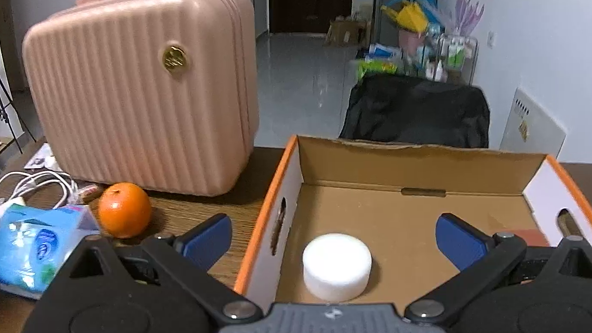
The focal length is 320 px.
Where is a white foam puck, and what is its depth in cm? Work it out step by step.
Location: (337, 262)
Opposite edges: (303, 267), (371, 267)
Apparent size = 371 - 303 = 68 px
Physical size ≈ 5.6 cm
Depth = focal length × physical size / apparent size = 320 × 5.6 / 68 = 26.4 cm
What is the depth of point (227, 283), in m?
0.262
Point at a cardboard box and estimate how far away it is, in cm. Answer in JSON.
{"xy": [385, 196], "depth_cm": 38.2}
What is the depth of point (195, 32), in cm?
25.0
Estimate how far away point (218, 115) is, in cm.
29.7
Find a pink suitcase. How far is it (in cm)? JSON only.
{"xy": [142, 82], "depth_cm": 27.1}
